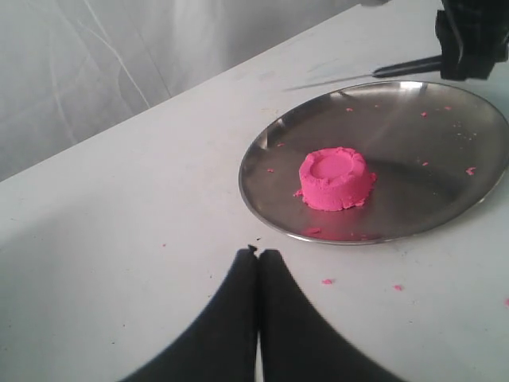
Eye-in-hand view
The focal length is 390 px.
- Please say if the pink dough is on the left or right of the tool.
= right
- What's the along-axis gap between the gripper tips and the pink dough? Report lengths in centimetres. Just the number.
= 22.5
- Would the gripper have to move left or right to meet the steel plate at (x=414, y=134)?
= right
